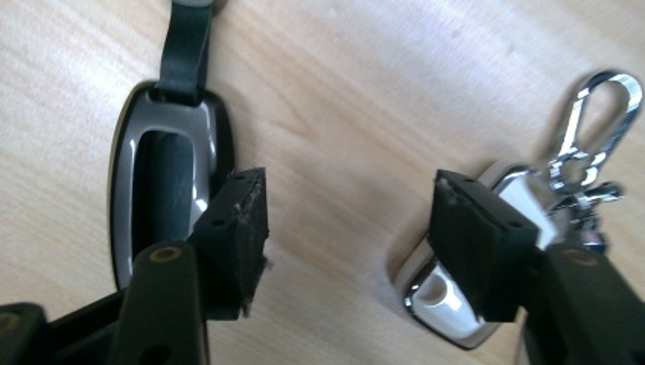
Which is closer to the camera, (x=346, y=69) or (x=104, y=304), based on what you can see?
(x=104, y=304)

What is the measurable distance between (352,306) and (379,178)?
53 mm

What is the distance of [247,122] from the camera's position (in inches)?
4.58

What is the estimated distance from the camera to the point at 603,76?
0.377 feet

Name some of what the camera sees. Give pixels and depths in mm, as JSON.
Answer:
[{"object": "silver clasp", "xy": [590, 143], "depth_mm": 121}]

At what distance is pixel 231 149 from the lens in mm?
107

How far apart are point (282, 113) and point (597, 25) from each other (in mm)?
112

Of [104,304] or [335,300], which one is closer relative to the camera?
[104,304]

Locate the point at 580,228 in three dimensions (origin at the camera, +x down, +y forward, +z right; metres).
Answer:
(0.016, 0.115, 0.091)

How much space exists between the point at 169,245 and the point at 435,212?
0.231 feet

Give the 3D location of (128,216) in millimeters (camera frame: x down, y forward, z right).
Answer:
(11, 105, -62)

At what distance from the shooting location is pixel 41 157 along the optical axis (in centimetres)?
11.7

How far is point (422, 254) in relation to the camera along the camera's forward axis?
0.12 m

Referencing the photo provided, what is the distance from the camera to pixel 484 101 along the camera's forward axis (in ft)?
0.38

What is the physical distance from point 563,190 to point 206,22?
130 mm

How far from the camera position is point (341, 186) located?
0.401 feet

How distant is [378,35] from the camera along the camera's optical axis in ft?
0.36
